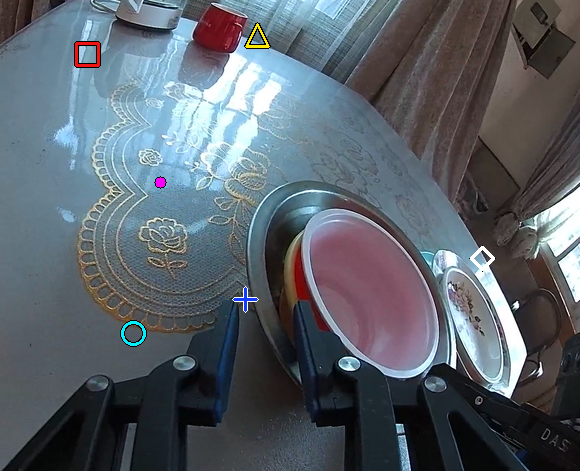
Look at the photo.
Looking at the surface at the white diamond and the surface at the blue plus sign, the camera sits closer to the surface at the blue plus sign.
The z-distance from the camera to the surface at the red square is 243 mm.
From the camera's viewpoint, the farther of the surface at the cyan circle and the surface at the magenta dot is the surface at the magenta dot.
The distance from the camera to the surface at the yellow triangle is 844 mm.
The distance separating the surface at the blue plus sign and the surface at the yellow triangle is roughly 1014 mm.
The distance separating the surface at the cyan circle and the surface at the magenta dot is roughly 116 mm.
